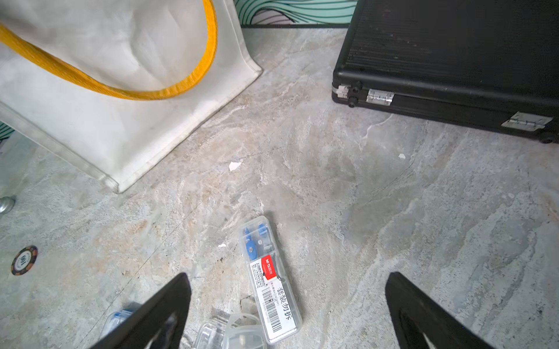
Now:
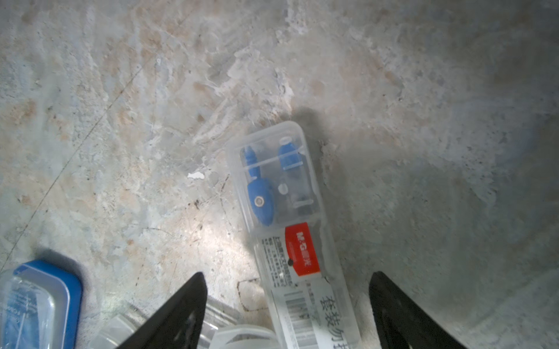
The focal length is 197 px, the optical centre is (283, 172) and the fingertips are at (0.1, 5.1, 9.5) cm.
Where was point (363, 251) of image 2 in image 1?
[298, 270]
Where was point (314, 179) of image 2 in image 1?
[272, 236]
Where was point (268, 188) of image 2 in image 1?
[254, 243]
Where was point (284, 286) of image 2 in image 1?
[261, 286]
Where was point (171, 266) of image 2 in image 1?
[205, 297]
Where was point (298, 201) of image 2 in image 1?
[266, 246]
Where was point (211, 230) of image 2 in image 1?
[228, 272]
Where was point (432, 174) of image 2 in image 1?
[319, 230]
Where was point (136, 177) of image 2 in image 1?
[192, 250]
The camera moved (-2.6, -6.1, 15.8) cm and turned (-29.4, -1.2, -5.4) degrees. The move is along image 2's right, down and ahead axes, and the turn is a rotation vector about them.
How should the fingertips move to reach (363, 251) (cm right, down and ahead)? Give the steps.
Match in image 1: (298, 270)
Lens distortion: small
Without the rotation = (298, 270) rotated by (29.4, 1.2, 5.4) degrees = (297, 163)
Parallax in y = 163 - 251 = -88 px
Pixels from centre = 163 - 172 = -9 px
Depth = (focal length * move down - pixels from centre * move ahead) / parallax = (197 * (-6.1) - (-9) * 15.8) / (-88) = (-1201.7 - (-142.2)) / (-88) = -1059.5 / (-88) = 12.0 cm
Right of the camera ≈ 4.8 cm
Down from the camera ≈ 4.5 cm
From the fingertips = (right, down, depth) - fingertips = (4.8, 4.5, 12.0) - (0.1, 5.1, 9.5) = (4.7, -0.6, 2.5) cm
Would the fingertips close on that exact spot? no
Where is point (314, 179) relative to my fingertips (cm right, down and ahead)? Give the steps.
Match in image 1: (272, 236)
Lens distortion: small, but non-square pixels can throw off triangulation
Estimated depth ≈ 11.3 cm
Right of the camera = (x - centre x) * depth / focal length = (314 - 283) * 11.3 / 197 = 1.8 cm
Down from the camera = (y - centre y) * depth / focal length = (179 - 172) * 11.3 / 197 = 0.4 cm
From the fingertips = (right, down, depth) - fingertips = (1.8, 0.4, 11.3) - (0.1, 5.1, 9.5) = (1.7, -4.7, 1.8) cm
Would the fingertips close on that exact spot? no
